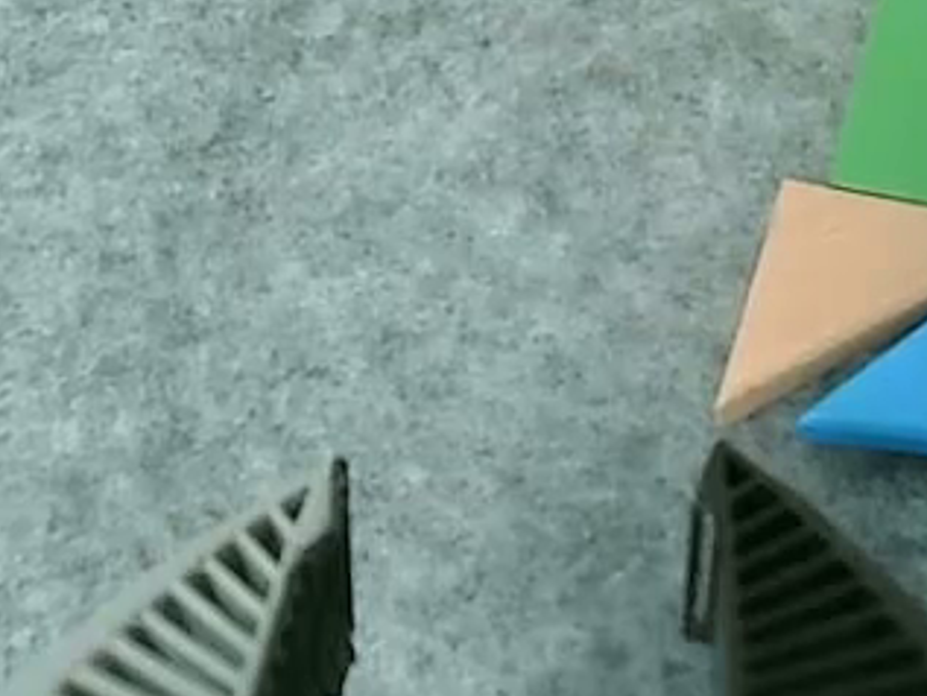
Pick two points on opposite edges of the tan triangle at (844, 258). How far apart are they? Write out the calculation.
Physical size ≈ 2.2 cm
Edge pixels: (801, 182), (888, 337)
Size in the image = √((888 − 801)² + (337 − 182)²) = 178 px
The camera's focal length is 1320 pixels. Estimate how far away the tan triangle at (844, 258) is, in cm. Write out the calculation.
Distance = focal length × physical size ÷ size in the image = 1320 × 2.2 ÷ 178 = 16.3 cm
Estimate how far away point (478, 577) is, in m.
0.165
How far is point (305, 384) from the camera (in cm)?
18.1
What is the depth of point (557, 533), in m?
0.165
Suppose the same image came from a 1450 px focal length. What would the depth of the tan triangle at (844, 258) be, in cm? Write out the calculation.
Distance = focal length × physical size ÷ size in the image = 1450 × 2.2 ÷ 178 = 17.9 cm
